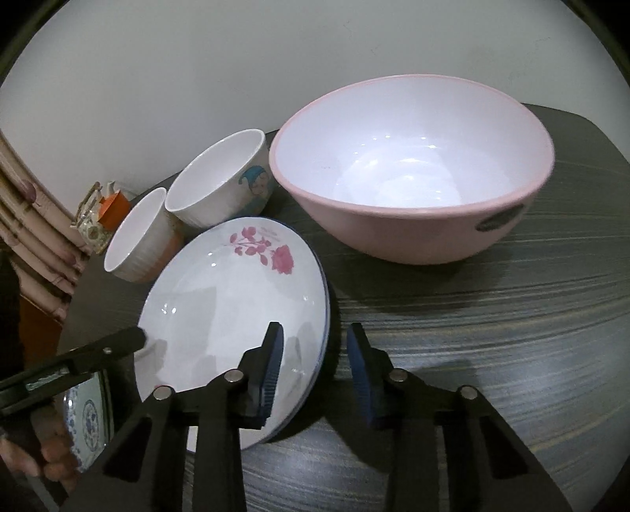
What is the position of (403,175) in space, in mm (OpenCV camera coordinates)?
(70, -72, 176)

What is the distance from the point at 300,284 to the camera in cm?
14.7

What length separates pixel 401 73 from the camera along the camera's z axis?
0.738 feet

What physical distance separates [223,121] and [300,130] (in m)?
0.26

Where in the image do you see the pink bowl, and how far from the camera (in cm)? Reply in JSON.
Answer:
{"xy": [413, 173], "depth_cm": 17.4}

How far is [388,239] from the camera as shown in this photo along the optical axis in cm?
8.8

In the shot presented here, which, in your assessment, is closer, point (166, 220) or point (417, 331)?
point (417, 331)

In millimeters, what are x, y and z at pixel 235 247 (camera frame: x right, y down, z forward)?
(-65, -14, 187)

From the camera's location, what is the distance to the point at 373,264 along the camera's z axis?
6.16 inches

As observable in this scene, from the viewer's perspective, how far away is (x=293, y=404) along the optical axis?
102mm

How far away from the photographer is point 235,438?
52mm

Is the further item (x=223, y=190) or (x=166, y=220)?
(x=166, y=220)

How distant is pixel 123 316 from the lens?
0.23 m

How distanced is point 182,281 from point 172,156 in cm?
34.3

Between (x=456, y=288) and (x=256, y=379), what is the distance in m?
0.12

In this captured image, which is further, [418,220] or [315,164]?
[315,164]

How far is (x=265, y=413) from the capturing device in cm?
6.9

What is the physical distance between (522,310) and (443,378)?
64mm
